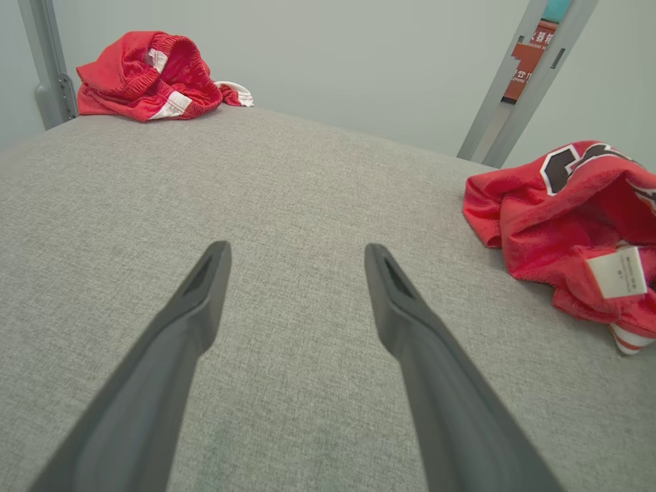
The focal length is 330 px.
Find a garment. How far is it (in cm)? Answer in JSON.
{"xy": [574, 226], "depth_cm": 22.7}
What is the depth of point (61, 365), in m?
0.17
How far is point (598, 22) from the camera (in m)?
0.53
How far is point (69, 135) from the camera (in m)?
0.34
